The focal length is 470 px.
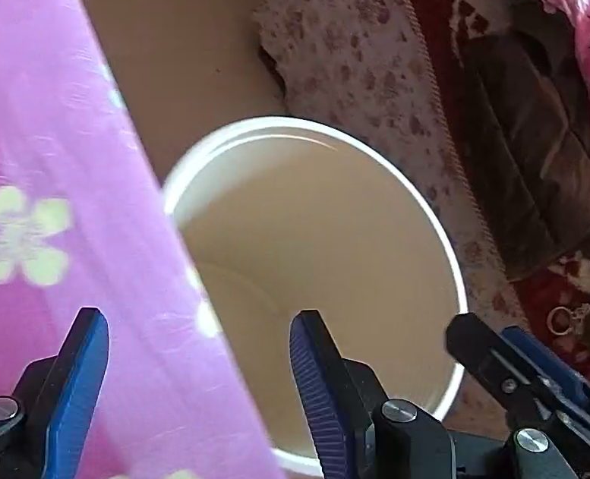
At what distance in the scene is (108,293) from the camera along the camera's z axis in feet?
0.498

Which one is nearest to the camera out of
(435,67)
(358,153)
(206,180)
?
(206,180)

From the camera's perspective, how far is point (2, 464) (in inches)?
2.39

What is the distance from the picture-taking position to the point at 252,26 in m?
0.981

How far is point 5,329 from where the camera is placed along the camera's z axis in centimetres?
12.8

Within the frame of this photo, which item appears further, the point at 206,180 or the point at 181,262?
the point at 206,180

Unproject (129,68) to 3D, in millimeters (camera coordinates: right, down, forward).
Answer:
(-291, -310, 766)

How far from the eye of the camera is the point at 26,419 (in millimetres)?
73

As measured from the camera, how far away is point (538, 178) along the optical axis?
1.592 feet

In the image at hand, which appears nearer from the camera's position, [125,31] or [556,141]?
[556,141]

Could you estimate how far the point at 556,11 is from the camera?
0.430 m

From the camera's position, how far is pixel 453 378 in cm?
33.6

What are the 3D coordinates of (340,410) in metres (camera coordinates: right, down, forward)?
(0.010, 0.033, 0.087)

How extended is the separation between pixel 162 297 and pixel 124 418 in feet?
0.152

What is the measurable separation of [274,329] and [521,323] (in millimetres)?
323

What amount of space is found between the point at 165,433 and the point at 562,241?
504 mm

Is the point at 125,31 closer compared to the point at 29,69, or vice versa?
the point at 29,69

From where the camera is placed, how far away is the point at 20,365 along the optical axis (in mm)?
126

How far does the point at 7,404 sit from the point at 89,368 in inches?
0.97

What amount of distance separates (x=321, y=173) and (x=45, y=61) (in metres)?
0.264

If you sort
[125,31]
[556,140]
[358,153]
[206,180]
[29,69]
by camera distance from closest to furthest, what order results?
[29,69] < [206,180] < [358,153] < [556,140] < [125,31]

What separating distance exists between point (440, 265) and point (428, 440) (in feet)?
1.090

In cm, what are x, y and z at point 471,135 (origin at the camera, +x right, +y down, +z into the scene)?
(21.9, -12.0, 53.1)
